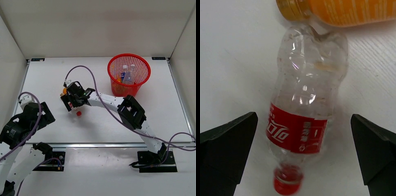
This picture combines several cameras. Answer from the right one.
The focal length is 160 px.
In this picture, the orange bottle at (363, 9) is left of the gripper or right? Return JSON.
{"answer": "right"}
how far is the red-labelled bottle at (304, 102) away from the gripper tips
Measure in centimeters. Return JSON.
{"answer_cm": 1.5}
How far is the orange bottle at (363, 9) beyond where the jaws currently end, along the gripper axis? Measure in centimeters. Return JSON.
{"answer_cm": 4.1}
